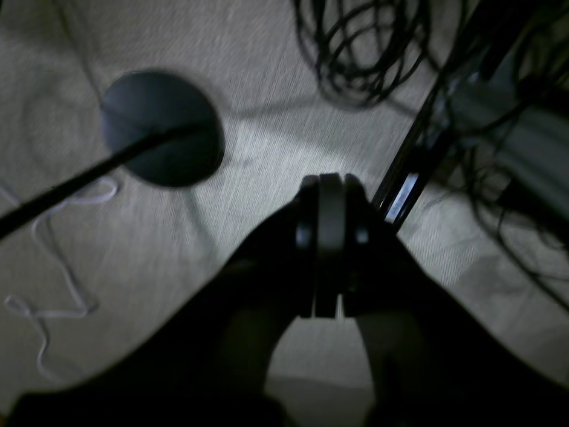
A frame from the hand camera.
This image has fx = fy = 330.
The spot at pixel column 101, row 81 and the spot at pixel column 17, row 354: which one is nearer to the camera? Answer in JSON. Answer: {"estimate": "spot at pixel column 101, row 81"}
